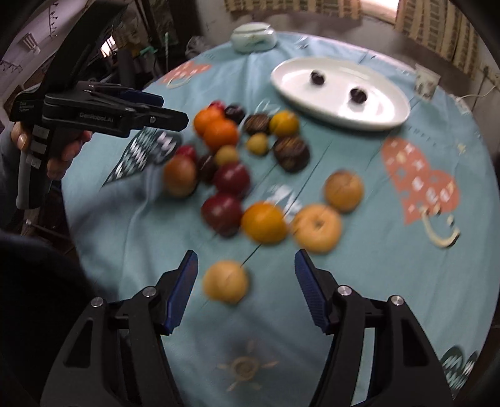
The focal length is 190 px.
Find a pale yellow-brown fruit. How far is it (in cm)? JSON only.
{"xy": [225, 280], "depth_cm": 13.8}
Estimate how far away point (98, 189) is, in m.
0.255
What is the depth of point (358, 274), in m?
0.149
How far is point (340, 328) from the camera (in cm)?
5.4
